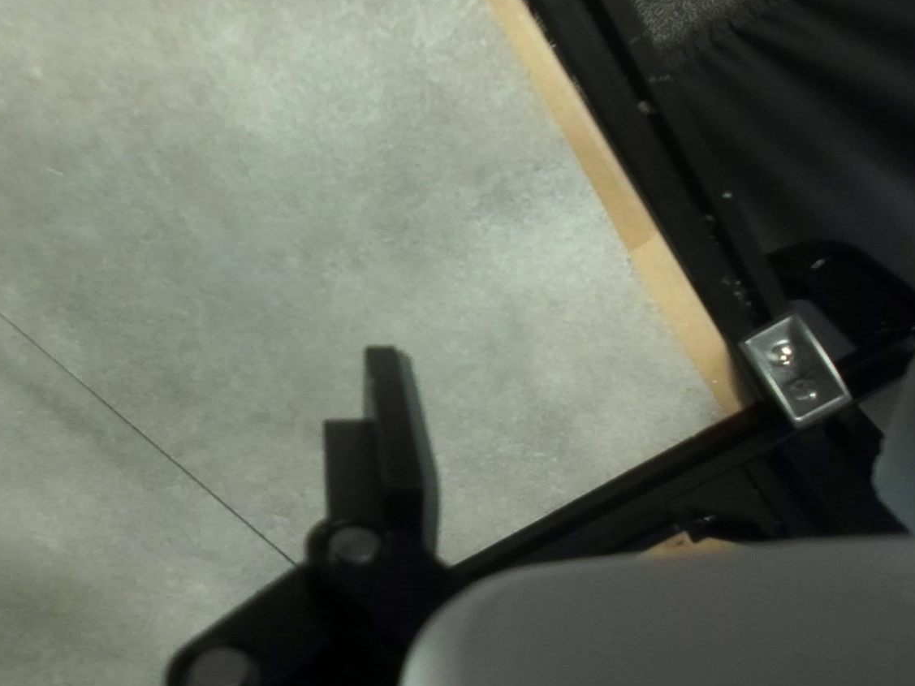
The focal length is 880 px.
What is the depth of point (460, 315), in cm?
27.3
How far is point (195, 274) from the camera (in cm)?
26.0
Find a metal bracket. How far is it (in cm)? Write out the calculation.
Location: (793, 366)
Opposite edges: (766, 325), (826, 415)
Span in the image = sqrt((826 - 766)^2 + (415 - 325)^2) = 108 px
Physical span ≈ 3.4 cm
Distance = focal length * physical span / span in the image = 880 * 3.4 / 108 = 27.7 cm
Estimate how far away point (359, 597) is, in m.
0.098
